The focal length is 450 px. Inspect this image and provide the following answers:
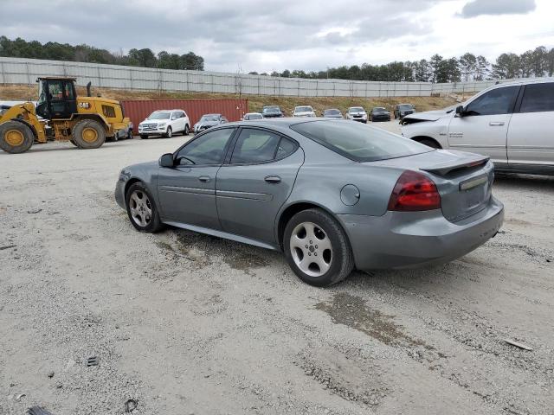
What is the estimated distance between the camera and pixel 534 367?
8.86 feet

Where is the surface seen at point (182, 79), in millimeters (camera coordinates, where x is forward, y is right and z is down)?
(55312, -11651, -15694)

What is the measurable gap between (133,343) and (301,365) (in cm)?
120

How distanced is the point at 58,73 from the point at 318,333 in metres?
51.7

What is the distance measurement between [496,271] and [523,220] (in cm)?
211

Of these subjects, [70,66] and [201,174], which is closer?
[201,174]

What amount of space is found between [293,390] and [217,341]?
2.47ft

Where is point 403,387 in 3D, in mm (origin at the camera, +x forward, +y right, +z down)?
(2564, 723, 1029)

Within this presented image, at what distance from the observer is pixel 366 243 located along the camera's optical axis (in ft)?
11.4

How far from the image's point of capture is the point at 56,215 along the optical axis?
22.4 ft

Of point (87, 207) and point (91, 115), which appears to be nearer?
point (87, 207)

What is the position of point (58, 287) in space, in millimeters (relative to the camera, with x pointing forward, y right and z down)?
(4129, -2006, 735)

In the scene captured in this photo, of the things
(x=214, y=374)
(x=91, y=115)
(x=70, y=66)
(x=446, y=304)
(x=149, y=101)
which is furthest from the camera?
(x=70, y=66)

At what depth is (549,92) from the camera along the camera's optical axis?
7113mm

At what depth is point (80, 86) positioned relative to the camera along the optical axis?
158 feet

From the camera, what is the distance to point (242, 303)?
3721 millimetres

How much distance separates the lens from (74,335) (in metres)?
3.25

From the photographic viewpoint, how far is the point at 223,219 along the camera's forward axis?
179 inches

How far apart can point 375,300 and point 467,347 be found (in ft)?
2.81

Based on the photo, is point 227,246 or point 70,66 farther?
point 70,66

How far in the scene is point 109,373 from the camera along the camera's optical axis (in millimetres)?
2791

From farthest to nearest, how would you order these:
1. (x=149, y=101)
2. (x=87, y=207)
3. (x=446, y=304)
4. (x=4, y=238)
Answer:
(x=149, y=101) > (x=87, y=207) > (x=4, y=238) > (x=446, y=304)

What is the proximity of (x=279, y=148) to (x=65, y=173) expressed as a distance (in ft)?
29.5
